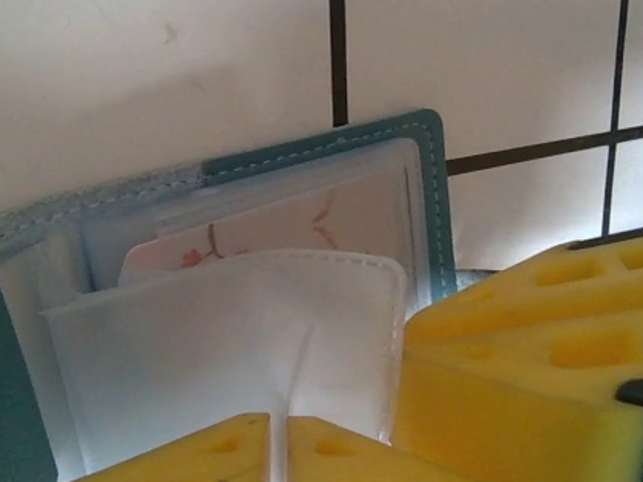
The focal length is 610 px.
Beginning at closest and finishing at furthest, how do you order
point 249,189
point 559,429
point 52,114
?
1. point 559,429
2. point 52,114
3. point 249,189

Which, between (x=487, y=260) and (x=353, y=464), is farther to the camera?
(x=487, y=260)

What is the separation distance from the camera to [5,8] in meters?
0.085

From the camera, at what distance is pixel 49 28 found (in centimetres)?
8.9

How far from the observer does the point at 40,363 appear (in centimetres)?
9.6

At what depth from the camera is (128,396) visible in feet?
0.333

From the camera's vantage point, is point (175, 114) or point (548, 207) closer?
point (175, 114)

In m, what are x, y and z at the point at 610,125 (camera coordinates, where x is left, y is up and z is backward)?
(-0.083, 0.034, -0.182)

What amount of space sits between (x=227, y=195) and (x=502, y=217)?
0.082 m

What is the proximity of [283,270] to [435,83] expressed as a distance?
0.059m

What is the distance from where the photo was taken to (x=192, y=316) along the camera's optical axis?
103 millimetres

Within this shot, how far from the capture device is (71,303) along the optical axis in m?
0.098

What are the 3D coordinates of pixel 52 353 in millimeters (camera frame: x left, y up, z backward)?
(45, -19, -98)

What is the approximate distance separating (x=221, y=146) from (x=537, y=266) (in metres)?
0.059

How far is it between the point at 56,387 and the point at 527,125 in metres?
0.127

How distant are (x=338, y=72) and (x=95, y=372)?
7.3 cm

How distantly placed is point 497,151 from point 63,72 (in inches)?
4.18

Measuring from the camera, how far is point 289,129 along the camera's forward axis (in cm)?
11.8

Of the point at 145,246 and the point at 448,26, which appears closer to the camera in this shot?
the point at 145,246

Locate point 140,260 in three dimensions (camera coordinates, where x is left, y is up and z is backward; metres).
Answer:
(0.031, -0.003, -0.102)

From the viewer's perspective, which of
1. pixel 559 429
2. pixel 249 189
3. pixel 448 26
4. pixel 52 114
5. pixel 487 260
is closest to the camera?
pixel 559 429

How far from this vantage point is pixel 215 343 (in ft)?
0.344

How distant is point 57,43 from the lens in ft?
0.295
